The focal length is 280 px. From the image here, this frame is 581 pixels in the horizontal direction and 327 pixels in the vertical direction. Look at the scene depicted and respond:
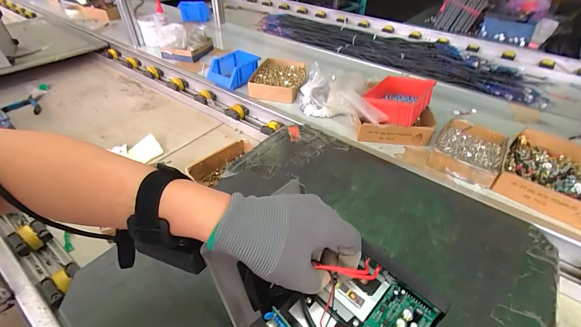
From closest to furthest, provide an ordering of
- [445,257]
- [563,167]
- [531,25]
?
[445,257]
[563,167]
[531,25]

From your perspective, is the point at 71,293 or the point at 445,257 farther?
the point at 445,257

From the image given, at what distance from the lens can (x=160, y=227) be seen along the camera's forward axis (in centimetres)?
23.3

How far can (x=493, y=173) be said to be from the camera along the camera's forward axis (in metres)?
0.584

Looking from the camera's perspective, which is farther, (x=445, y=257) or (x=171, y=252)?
(x=445, y=257)

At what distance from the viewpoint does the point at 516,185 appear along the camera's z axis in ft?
1.863

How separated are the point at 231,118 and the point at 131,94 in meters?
0.442

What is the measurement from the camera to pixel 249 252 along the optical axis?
0.235 meters

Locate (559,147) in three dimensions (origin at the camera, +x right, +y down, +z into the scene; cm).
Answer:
(65.5, -3.9, 69.3)

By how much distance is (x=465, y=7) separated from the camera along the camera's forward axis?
57.09 inches

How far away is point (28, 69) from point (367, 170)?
4.143 ft

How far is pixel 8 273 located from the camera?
1.424 feet

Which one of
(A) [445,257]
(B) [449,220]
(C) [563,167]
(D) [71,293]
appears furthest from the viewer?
(C) [563,167]

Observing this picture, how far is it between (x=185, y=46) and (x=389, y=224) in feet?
3.192

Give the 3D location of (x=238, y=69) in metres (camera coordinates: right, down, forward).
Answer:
(-0.163, -0.296, 0.899)

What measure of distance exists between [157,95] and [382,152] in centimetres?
81.7

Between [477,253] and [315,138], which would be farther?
[315,138]

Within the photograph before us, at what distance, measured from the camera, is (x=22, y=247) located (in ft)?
1.666

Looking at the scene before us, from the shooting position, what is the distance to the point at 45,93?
1.018m

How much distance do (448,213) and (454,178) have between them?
0.128 m

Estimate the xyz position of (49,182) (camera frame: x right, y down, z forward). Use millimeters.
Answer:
(-202, 16, 239)

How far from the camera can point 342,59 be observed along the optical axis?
1.156m

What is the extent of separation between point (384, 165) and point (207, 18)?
1.262m
